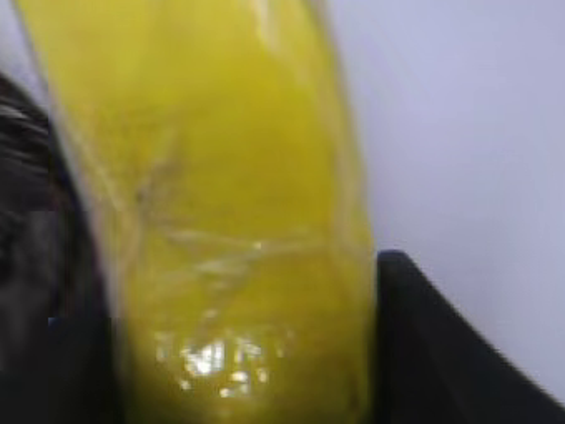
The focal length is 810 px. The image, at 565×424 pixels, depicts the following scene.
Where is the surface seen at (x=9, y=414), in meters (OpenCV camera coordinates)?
(-0.027, 0.020, 0.081)

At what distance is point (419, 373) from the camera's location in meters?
0.09

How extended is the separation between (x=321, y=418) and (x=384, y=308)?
0.052 feet

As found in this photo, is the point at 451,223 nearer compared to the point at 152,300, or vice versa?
the point at 152,300

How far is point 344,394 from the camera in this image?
9.8cm

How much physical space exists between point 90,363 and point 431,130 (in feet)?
0.83

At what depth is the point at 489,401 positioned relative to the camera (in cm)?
8.2

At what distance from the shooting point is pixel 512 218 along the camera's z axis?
1.078 ft

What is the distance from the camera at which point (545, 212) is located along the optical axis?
33.0cm

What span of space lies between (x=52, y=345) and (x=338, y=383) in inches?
1.30

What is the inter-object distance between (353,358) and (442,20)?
9.95 inches

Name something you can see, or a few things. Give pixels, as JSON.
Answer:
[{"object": "banana", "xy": [228, 200]}]

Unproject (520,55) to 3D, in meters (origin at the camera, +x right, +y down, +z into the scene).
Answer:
(0.096, -0.063, 0.329)

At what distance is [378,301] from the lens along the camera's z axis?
0.10 metres

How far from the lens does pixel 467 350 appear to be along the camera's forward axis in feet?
0.30

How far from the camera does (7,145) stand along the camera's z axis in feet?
0.88

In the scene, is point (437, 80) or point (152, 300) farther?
point (437, 80)

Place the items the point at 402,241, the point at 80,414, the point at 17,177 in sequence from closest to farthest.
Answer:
the point at 80,414 → the point at 17,177 → the point at 402,241
